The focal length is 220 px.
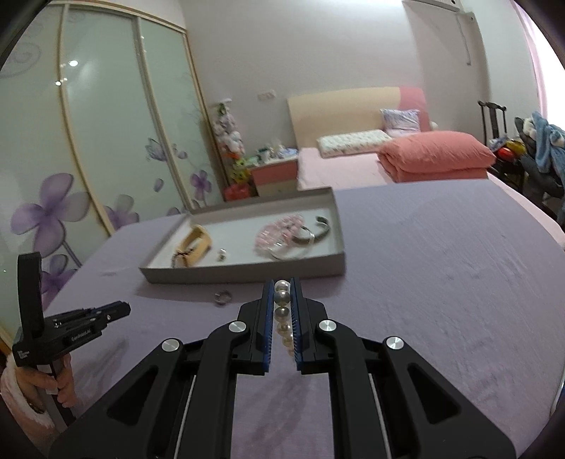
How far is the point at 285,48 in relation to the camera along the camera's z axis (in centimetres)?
163.2

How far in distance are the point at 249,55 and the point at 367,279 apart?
2390mm

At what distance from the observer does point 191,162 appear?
1.770 meters

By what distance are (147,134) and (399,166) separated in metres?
1.649

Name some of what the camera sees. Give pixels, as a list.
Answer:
- pearl bracelet [283, 318]

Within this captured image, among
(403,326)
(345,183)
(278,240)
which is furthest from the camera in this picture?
(345,183)

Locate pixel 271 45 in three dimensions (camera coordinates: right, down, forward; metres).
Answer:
(-0.106, -1.859, 1.620)

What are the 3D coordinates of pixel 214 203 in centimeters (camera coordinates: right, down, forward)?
(-68.5, -26.4, 212.8)

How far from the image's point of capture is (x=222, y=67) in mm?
1774

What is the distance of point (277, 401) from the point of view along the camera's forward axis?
142 mm

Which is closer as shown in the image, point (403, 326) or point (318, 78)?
point (403, 326)

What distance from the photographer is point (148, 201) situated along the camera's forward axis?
1.248 m

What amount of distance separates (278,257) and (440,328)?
22.7 centimetres

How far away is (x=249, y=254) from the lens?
33.4 centimetres

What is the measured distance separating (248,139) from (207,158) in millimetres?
489

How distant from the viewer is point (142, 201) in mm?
1192

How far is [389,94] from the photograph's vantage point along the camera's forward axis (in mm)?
1689

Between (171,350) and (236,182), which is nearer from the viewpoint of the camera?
(171,350)
